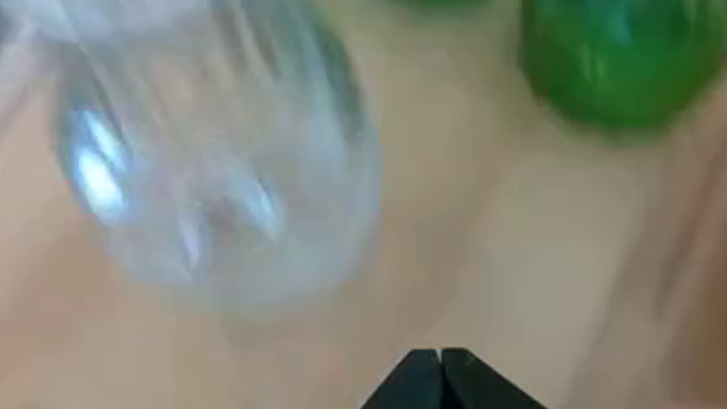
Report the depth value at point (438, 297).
196 mm
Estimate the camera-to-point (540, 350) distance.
190 mm
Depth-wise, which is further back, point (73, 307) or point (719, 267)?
Point (719, 267)
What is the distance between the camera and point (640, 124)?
207 mm
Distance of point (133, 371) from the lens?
191 mm
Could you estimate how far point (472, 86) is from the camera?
218 mm
